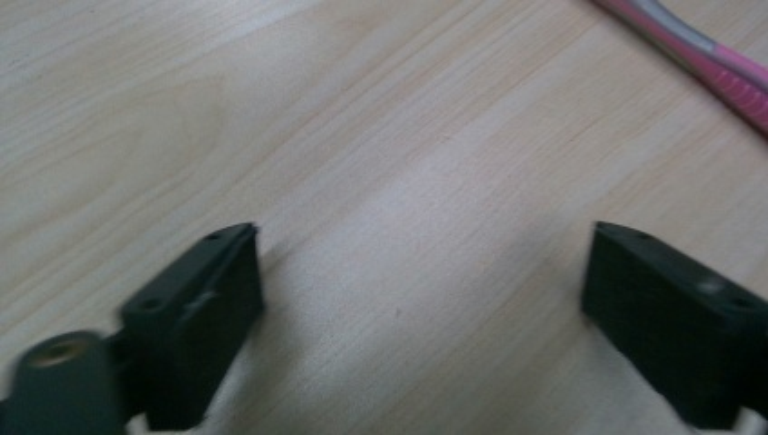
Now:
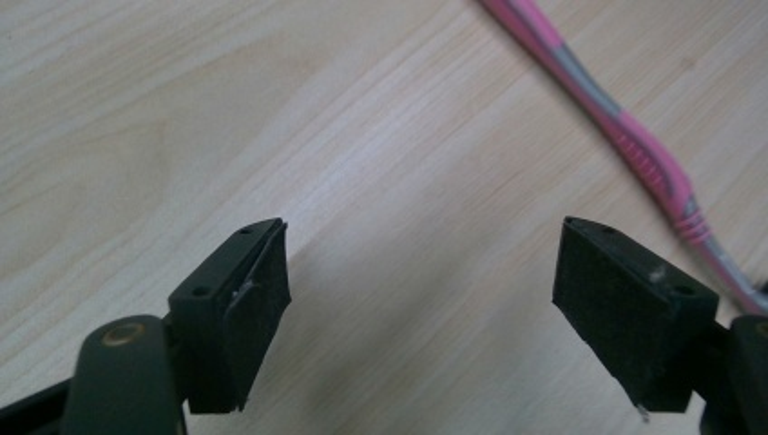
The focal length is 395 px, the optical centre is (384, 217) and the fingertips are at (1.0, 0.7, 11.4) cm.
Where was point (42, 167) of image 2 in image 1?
[105, 117]
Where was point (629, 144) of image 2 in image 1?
[731, 80]
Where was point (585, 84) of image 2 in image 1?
[669, 22]
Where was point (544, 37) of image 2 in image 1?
out of view
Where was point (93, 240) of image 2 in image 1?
[144, 184]
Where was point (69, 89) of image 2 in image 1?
[138, 51]
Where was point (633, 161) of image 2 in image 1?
[738, 101]
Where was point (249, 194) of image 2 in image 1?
[304, 140]
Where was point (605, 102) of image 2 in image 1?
[696, 38]
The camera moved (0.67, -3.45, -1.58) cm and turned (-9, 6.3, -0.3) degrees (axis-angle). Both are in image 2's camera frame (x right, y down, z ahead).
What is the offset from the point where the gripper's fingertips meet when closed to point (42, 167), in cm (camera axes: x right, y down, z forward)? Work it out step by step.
Match in image 1: (105, 117)
Lens distortion: small
Corrected for the turn = (105, 117) rotated by (9, -6.3, 0.3) degrees = (15, 32)
Shift in y = 32 - 167 = -135 px
Pixels from centre = 32 - 217 = -185 px
Depth = (focal length · move down - pixels from centre · move ahead) / shift = (395 · (-3.45) - (-185) · (-1.58)) / (-135) = (-1362.75 - 292.3) / (-135) = -1655.05 / (-135) = 12.3 cm
Right of the camera = (x - centre x) · depth / focal length = (42 - 384) · 12.3 / 395 = -10.6 cm
Down from the camera = (y - centre y) · depth / focal length = (167 - 217) · 12.3 / 395 = -1.6 cm
Offset = (right, down, depth) - fingertips = (-10.6, -1.6, 12.3) - (1.0, 0.7, 11.4) = (-11.6, -2.3, 0.9) cm
If I closed now, would that point be between the fingertips? no
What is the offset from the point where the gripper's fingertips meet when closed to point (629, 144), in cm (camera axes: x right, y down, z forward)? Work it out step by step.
Match in image 1: (731, 80)
Lens distortion: small
Corrected for the turn = (731, 80) rotated by (9, -6.3, 0.3) degrees = (681, 23)
Shift in y = 23 - 144 = -121 px
Pixels from centre = 23 - 217 = -194 px
Depth = (focal length · move down - pixels from centre · move ahead) / shift = (395 · (-3.45) - (-194) · (-1.58)) / (-121) = (-1362.75 - 306.52) / (-121) = -1669.27 / (-121) = 13.8 cm
Right of the camera = (x - centre x) · depth / focal length = (629 - 384) · 13.8 / 395 = 8.6 cm
Down from the camera = (y - centre y) · depth / focal length = (144 - 217) · 13.8 / 395 = -2.6 cm
Offset = (right, down, depth) - fingertips = (8.6, -2.6, 13.8) - (1.0, 0.7, 11.4) = (7.6, -3.3, 2.4) cm
If I closed now, would that point be between the fingertips? no
